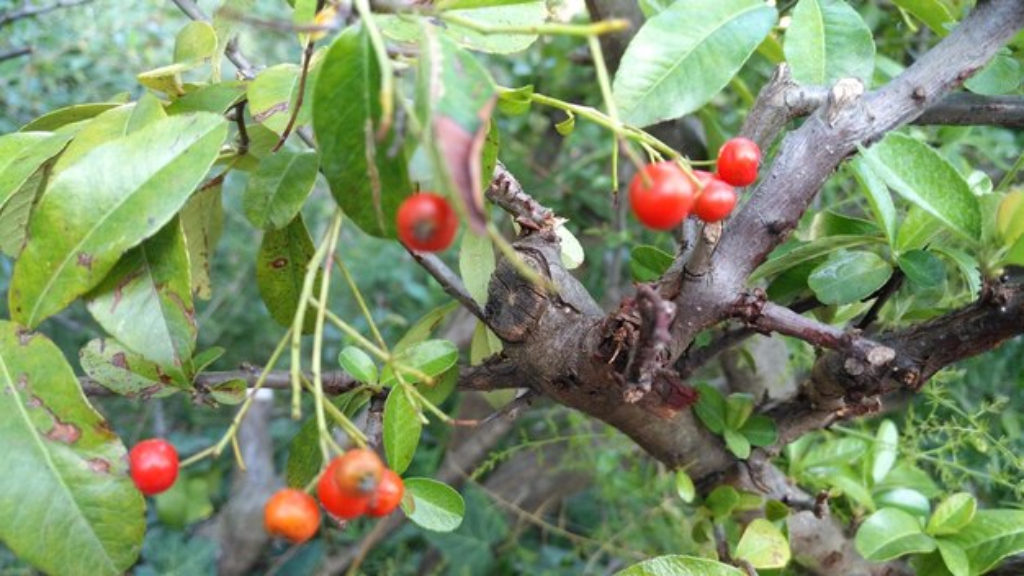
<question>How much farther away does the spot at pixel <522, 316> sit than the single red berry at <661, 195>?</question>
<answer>Roughly 62 millimeters</answer>
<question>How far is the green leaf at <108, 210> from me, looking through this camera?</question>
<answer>Roughly 188 millimeters</answer>
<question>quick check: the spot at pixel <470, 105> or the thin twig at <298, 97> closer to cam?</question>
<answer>The spot at pixel <470, 105></answer>
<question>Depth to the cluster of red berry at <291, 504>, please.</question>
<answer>Roughly 174 millimeters</answer>
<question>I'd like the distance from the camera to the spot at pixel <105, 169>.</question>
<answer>Roughly 189 millimeters</answer>
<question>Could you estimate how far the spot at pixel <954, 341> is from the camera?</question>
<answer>Roughly 200 millimeters</answer>
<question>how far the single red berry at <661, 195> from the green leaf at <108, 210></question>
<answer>Roughly 75 millimeters</answer>
